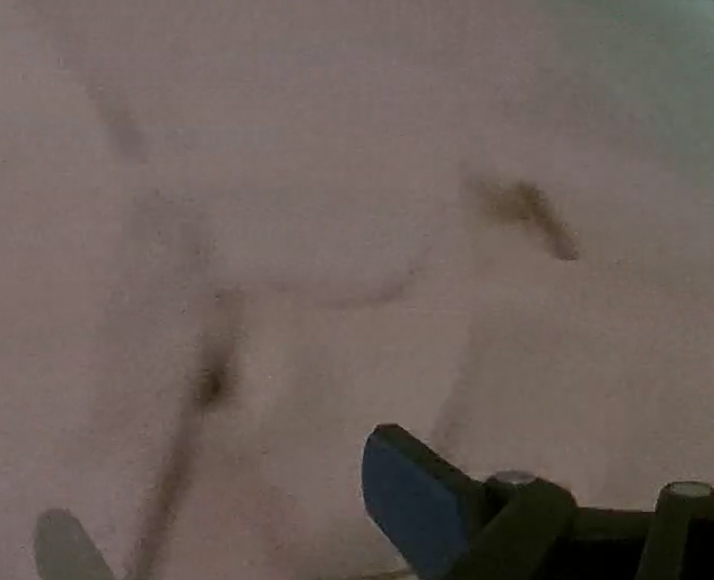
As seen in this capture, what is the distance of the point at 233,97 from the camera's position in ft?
0.942

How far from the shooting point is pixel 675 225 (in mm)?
339

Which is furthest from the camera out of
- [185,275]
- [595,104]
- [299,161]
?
[595,104]

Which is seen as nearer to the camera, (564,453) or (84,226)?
(84,226)

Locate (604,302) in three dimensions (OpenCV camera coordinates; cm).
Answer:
(9.6, 0.6, 30.1)

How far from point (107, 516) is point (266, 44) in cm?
19.5

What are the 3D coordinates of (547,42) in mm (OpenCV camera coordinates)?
(97, -117, 373)

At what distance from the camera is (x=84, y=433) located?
0.673ft

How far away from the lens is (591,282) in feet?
0.997

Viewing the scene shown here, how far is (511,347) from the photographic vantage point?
0.275 meters

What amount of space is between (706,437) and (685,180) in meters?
0.127

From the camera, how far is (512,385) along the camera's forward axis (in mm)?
268

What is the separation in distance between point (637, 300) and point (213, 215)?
0.171 metres

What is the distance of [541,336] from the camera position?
0.283 m

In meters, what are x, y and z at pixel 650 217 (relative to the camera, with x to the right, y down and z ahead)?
(0.131, -0.029, 0.336)

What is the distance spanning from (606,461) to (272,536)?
0.123 meters

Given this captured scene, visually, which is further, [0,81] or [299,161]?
[299,161]

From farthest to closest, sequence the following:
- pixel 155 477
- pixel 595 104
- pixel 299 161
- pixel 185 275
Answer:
pixel 595 104, pixel 299 161, pixel 185 275, pixel 155 477

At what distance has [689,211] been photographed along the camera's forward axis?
34.8cm

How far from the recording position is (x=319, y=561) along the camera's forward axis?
0.213 metres

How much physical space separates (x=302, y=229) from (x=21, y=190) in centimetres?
9.2

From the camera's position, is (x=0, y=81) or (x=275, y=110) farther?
(x=275, y=110)

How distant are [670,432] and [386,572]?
0.128 metres
